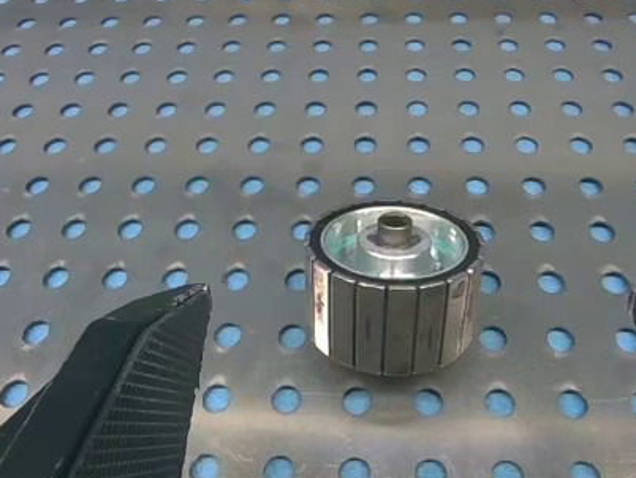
The camera is separated from the upright metal roller seen at (394,288) by 12.7 centimeters.
Depth comparison of pixel (282,108) and pixel (424,320): the farther is pixel (282,108).
Between pixel (421,125) and pixel (391,247), the one that comes first in depth is pixel (391,247).
Looking through the camera, pixel (46,49) is about 24.6 centimeters away.
From the viewpoint of this photo, pixel (59,252) is 18.5 centimeters away.
Pixel (45,349) sits 16.6 centimeters from the camera.
